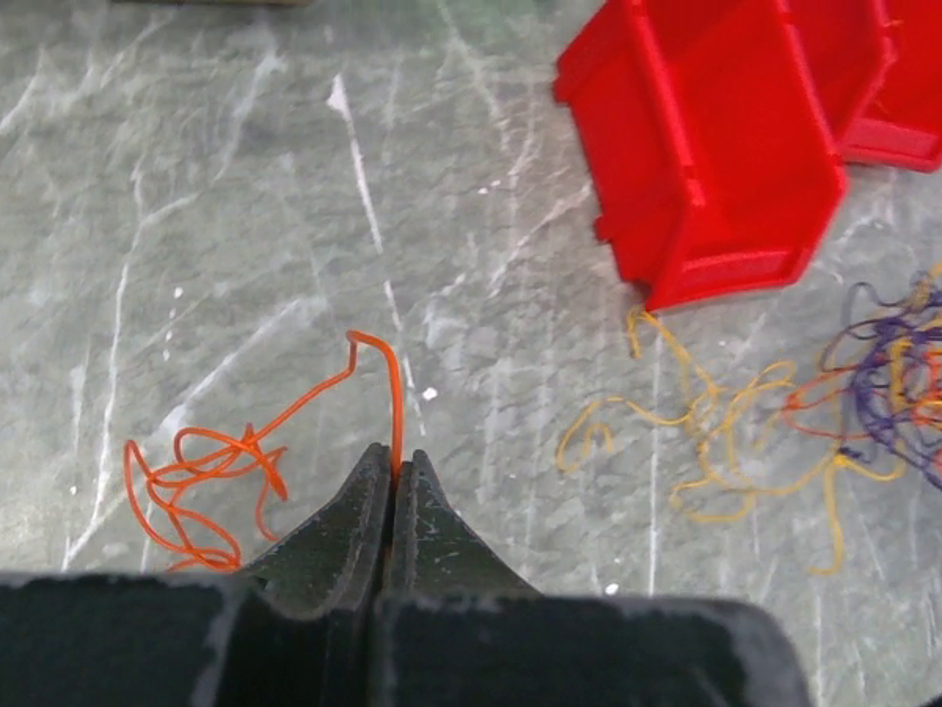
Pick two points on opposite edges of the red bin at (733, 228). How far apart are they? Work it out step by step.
True size ~ 13.1 cm
Opposite edges: (592, 173), (819, 106)
Apparent size = sqrt((819 - 592)**2 + (173 - 106)**2) = 237 px
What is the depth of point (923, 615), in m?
0.442
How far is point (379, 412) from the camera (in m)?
0.330
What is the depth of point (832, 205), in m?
0.382
